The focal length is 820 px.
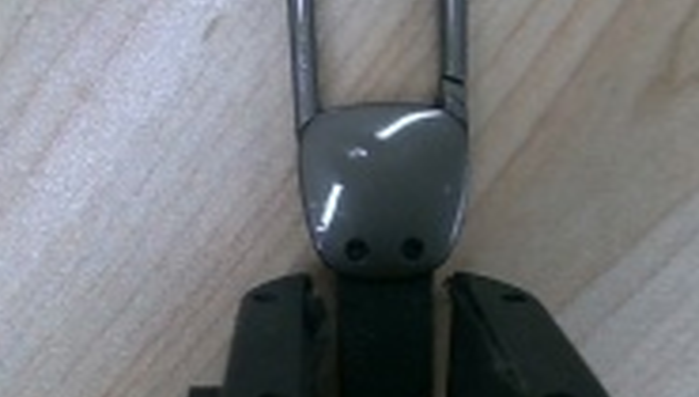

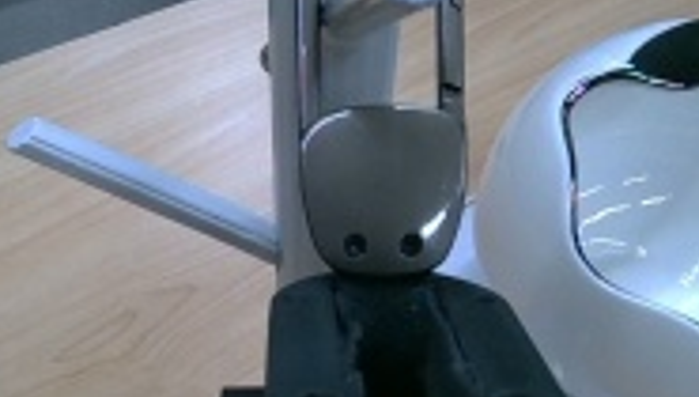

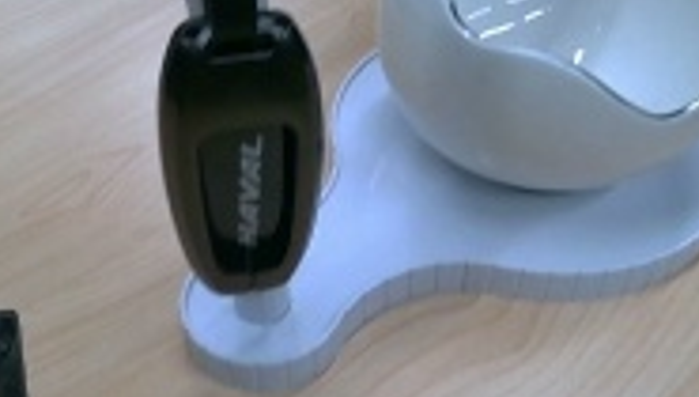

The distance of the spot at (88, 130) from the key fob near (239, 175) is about 18.8 cm.
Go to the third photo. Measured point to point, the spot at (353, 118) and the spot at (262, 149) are 15.7 cm apart.
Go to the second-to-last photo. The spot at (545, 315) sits 24.2 cm from the camera.
